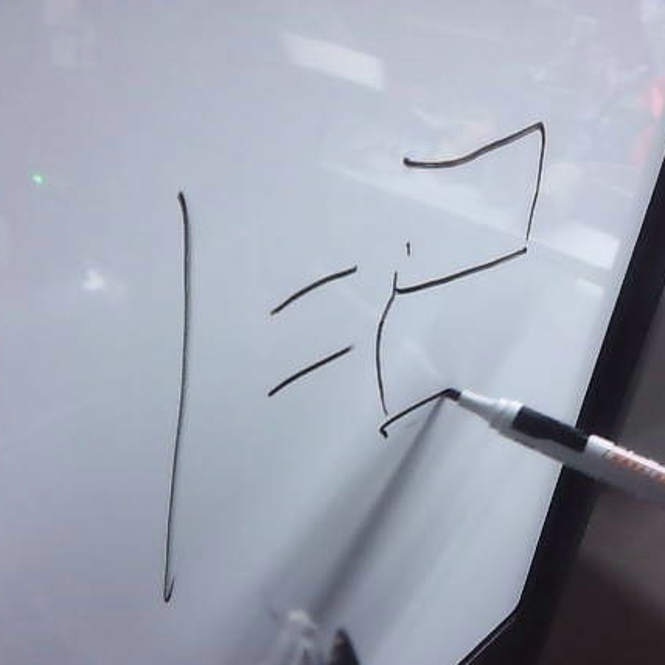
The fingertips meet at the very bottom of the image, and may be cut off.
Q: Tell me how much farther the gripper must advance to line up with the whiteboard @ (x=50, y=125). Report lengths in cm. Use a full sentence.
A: For the fingertips to be even with the whiteboard @ (x=50, y=125), the arm must advance 7.0 cm.
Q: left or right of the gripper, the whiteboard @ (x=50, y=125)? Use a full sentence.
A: From the hand's current position, the whiteboard @ (x=50, y=125) is to the left.
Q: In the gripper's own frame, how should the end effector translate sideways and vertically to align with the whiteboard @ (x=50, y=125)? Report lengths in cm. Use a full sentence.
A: The sideways and vertical offset from the gripper's axis to the whiteboard @ (x=50, y=125) is 5.3 cm left and 5.6 cm up.
